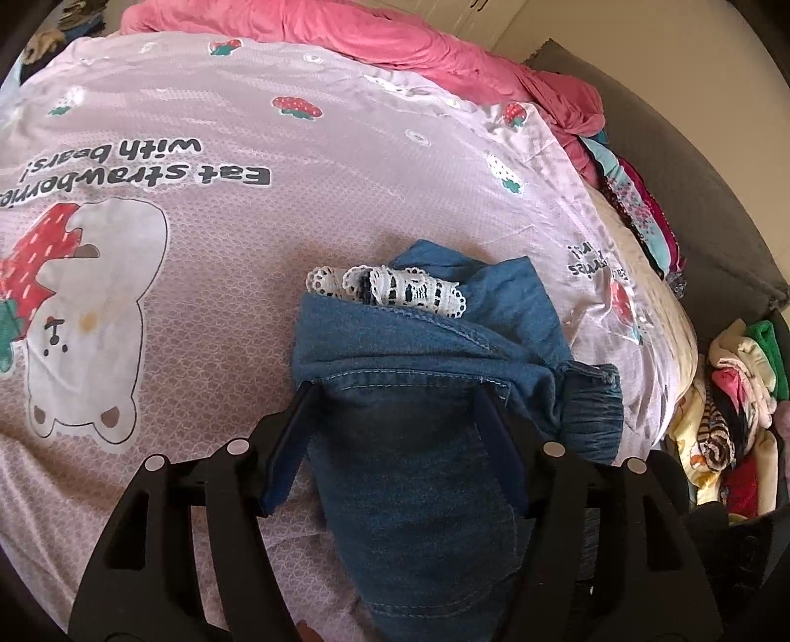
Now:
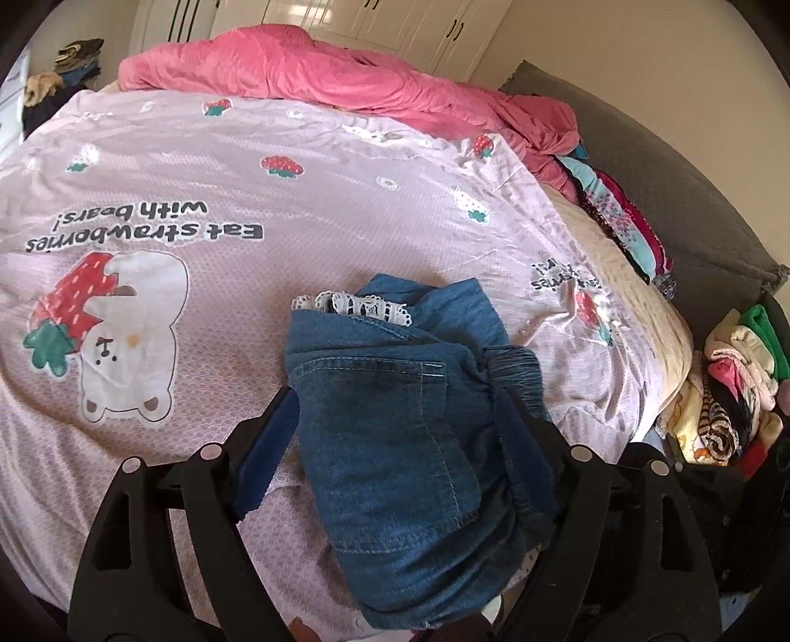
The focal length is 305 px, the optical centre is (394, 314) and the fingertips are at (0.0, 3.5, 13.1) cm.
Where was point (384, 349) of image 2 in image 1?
[438, 361]
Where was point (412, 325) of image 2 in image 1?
[467, 311]
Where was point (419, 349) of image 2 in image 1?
[484, 364]
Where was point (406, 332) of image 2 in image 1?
[470, 331]
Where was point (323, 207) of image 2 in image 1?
[346, 154]
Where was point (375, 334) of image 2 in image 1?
[427, 336]
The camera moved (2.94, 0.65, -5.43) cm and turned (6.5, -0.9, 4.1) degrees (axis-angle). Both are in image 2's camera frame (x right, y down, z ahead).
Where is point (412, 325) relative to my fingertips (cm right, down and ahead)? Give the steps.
Same point in image 1: (467, 311)
Lens distortion: small
Without the rotation = (467, 311) rotated by (-6.5, 0.9, -4.1) degrees = (473, 340)
Disparity in x = 473 - 412 = 61 px
Pixels from centre = 473 - 394 = 79 px
Depth = (focal length * move right - pixels from centre * move ahead) / disparity = (305 * 2.94 - 79 * (-5.43)) / 61 = (896.7 - (-428.97)) / 61 = 1325.67 / 61 = 21.7 cm
Right of the camera = (x - centre x) * depth / focal length = (412 - 394) * 21.7 / 305 = 1.3 cm
Down from the camera = (y - centre y) * depth / focal length = (325 - 314) * 21.7 / 305 = 0.8 cm
Offset = (right, down, depth) - fingertips = (1.3, 0.8, 21.7) - (0.0, 3.5, 13.1) = (1.3, -2.7, 8.6) cm
Between the fingers? no
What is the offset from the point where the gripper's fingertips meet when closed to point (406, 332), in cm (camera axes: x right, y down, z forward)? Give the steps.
Same point in image 1: (470, 331)
Lens distortion: small
Without the rotation = (470, 331) rotated by (-6.5, 0.9, -4.1) degrees = (478, 360)
Disparity in x = 478 - 406 = 72 px
Pixels from centre = 478 - 394 = 84 px
Depth = (focal length * move right - pixels from centre * move ahead) / disparity = (305 * 2.94 - 84 * (-5.43)) / 72 = (896.7 - (-456.12)) / 72 = 1352.82 / 72 = 18.8 cm
Right of the camera = (x - centre x) * depth / focal length = (406 - 394) * 18.8 / 305 = 0.7 cm
Down from the camera = (y - centre y) * depth / focal length = (332 - 314) * 18.8 / 305 = 1.1 cm
Offset = (right, down, depth) - fingertips = (0.7, 1.1, 18.8) - (0.0, 3.5, 13.1) = (0.7, -2.4, 5.7) cm
Between the fingers? no
